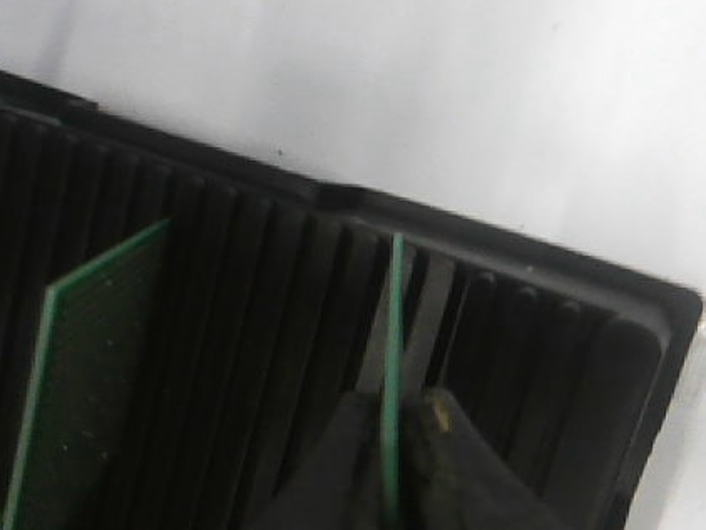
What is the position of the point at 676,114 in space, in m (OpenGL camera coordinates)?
(0.078, 0.036, -0.196)

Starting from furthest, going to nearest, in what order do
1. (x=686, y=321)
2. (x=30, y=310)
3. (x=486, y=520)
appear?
(x=30, y=310) > (x=686, y=321) > (x=486, y=520)

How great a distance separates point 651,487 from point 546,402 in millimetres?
46

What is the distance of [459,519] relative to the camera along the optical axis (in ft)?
0.278

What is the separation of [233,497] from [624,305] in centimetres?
10.5

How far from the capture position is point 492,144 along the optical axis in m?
0.211

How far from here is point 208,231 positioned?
202 millimetres

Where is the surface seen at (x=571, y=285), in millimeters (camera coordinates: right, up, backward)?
(53, -5, -197)

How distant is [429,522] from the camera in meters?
0.095

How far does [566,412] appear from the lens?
173 millimetres

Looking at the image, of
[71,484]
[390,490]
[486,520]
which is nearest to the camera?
[486,520]

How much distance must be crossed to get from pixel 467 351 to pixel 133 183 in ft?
0.303

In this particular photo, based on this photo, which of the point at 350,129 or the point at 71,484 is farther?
the point at 350,129

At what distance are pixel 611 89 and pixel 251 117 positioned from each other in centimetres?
9.9

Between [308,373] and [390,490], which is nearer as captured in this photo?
[390,490]

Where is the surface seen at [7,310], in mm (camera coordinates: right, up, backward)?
(-89, -12, -217)

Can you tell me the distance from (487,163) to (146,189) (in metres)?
0.086

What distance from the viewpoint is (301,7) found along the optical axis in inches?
9.05

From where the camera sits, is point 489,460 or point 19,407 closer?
point 489,460

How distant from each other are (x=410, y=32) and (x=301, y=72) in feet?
0.107

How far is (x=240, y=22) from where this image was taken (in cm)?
23.6

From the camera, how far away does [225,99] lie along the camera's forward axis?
9.36 inches

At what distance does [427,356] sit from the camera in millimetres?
184
